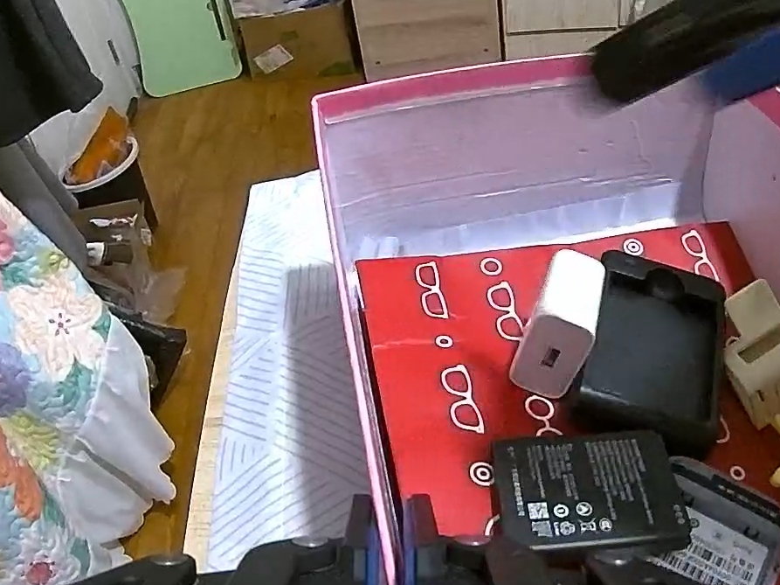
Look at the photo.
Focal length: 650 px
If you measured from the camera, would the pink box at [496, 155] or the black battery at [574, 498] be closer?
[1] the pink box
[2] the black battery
2
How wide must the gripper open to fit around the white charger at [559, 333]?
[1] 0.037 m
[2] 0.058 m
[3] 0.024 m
3
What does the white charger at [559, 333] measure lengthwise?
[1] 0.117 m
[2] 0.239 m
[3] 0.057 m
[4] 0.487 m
3
